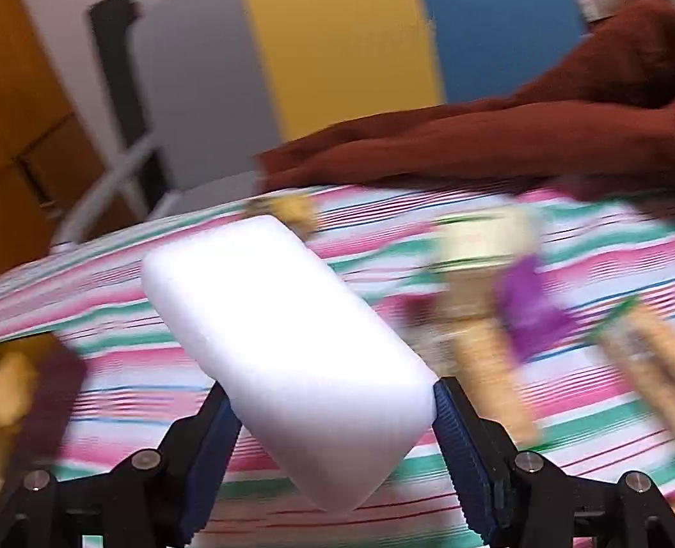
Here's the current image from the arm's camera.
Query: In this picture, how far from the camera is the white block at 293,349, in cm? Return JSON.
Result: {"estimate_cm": 11.0}
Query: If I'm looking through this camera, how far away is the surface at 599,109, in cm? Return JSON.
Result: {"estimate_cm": 23.3}
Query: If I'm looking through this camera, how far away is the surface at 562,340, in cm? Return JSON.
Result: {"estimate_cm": 20.9}
